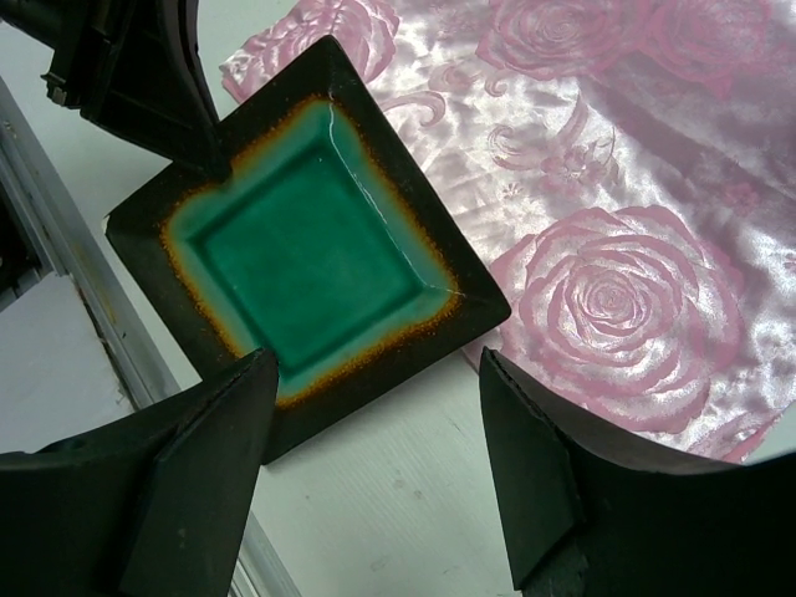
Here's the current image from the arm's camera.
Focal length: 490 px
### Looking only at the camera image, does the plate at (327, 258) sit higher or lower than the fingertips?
higher

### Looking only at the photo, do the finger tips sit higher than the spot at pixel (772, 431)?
yes

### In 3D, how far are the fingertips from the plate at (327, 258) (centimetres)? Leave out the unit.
19

